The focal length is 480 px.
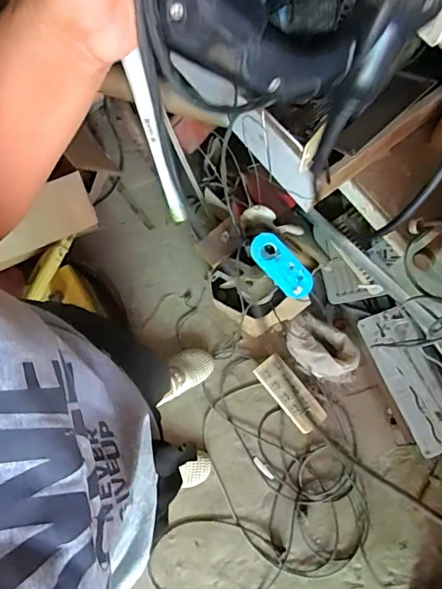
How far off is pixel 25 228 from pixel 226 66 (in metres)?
0.97

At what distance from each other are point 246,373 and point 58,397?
1.13m

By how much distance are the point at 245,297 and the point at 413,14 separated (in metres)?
0.97

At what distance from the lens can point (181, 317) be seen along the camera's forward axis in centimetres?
141.2

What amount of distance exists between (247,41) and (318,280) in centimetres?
116.5

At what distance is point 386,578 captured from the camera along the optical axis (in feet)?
4.04

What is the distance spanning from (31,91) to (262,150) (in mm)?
757

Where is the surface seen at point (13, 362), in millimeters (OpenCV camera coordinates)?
(-103, 34, 231)

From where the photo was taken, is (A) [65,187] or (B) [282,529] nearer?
(A) [65,187]

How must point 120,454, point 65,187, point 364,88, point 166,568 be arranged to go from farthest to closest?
point 166,568
point 65,187
point 120,454
point 364,88

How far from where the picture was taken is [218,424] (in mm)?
1324

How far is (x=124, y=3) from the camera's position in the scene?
0.24m

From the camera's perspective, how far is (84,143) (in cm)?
118.3

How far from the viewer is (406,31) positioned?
0.974 ft

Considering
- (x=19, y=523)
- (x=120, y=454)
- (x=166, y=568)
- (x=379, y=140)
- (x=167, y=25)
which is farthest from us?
(x=166, y=568)

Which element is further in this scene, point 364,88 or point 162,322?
point 162,322

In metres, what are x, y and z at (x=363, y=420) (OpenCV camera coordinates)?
(0.398, 0.353, 1.333)

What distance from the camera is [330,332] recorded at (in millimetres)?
1329

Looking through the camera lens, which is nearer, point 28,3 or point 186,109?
point 28,3

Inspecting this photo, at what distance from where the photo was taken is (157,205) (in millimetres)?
1482

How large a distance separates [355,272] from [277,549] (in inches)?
30.81

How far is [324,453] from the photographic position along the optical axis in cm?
131.5

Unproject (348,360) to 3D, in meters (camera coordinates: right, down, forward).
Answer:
(0.343, 0.179, 1.296)
